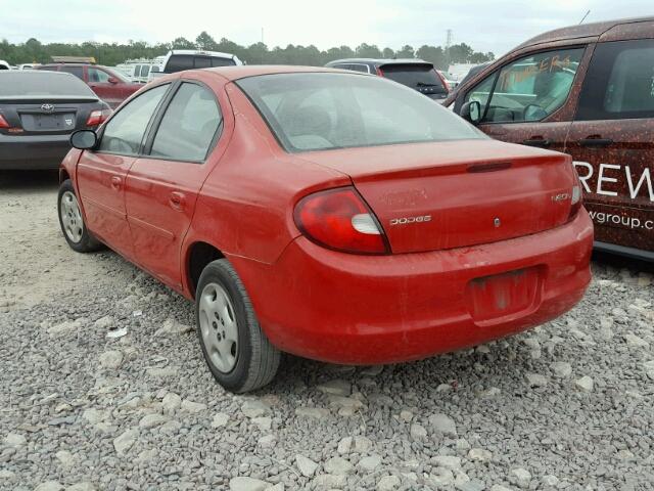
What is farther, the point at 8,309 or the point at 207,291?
the point at 8,309

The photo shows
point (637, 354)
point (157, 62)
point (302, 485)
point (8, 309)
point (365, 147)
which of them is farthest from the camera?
point (157, 62)

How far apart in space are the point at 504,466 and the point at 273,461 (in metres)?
0.86

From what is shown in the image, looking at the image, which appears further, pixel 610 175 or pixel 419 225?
pixel 610 175

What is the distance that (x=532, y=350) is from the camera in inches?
132

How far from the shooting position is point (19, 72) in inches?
325

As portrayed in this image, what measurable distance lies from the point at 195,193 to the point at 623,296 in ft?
9.17

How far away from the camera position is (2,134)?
7.25 metres

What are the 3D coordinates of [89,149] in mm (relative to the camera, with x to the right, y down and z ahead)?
(-1561, -628, 4277)

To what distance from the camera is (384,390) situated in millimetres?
2949

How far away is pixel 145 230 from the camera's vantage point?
348 centimetres

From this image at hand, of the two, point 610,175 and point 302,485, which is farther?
point 610,175

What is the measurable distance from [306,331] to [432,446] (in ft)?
2.24

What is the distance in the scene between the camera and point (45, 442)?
2572mm

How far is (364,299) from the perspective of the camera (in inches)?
91.2

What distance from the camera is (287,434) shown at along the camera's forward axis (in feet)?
8.59

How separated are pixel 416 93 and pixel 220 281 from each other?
1.58m

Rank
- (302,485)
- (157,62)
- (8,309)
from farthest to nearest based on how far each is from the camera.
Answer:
(157,62), (8,309), (302,485)

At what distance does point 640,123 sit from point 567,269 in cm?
182

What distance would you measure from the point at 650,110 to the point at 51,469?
3824 mm

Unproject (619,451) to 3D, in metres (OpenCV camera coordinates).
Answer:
(1.12, 0.78, 2.48)

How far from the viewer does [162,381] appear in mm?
3062

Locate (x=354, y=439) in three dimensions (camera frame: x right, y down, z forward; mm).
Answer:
(107, 765, 2572)
